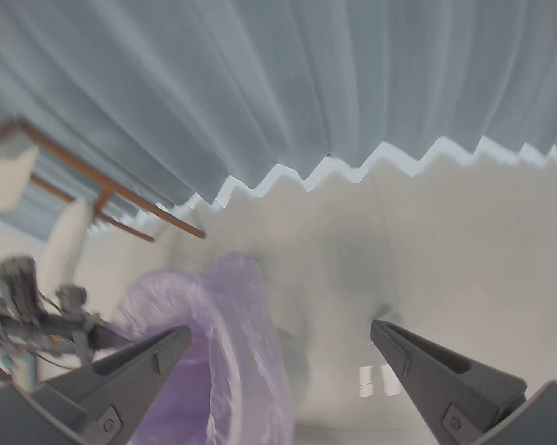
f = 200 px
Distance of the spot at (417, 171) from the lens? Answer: It's 52.5 centimeters away.
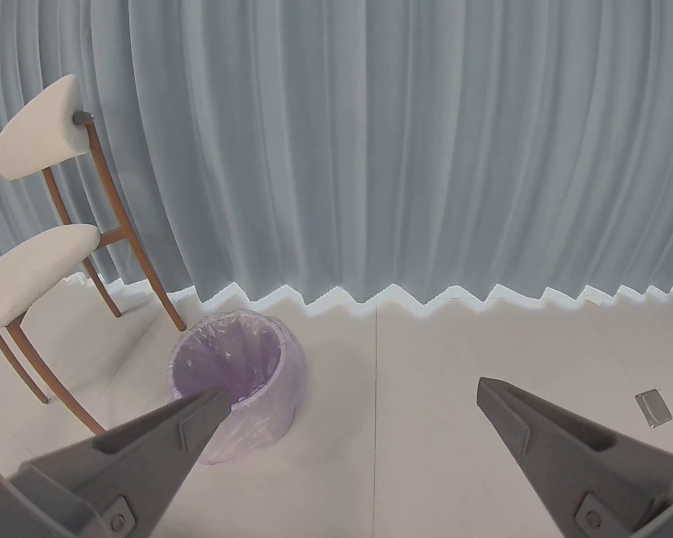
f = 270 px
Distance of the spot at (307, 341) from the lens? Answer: It's 78.5 centimeters away.
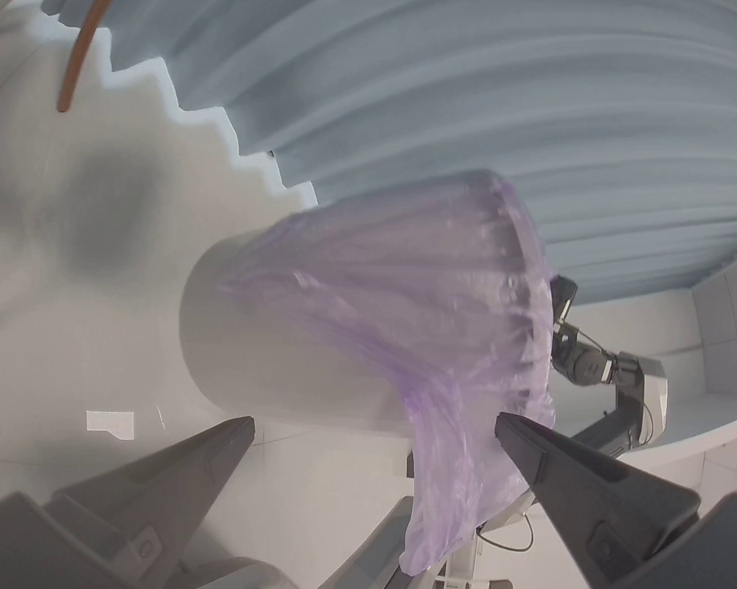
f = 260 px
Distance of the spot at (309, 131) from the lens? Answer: It's 62.4 centimeters away.
